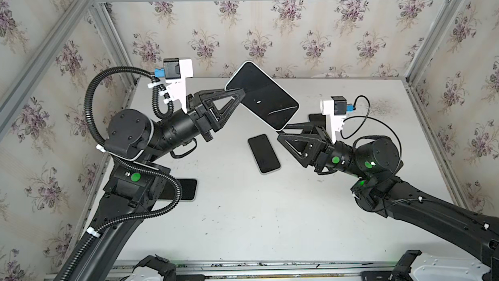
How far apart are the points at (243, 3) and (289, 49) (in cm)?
26.5
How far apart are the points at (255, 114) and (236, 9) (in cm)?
64.5
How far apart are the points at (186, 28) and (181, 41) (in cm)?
6.2
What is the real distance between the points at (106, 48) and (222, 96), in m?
0.789
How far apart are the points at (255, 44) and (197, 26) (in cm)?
23.6
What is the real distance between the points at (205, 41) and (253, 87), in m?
0.699
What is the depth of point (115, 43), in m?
1.094
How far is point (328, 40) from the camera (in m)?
1.173
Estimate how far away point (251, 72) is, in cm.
53.4
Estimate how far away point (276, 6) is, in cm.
107.7
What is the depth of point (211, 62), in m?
1.226
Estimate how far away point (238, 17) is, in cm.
110.2
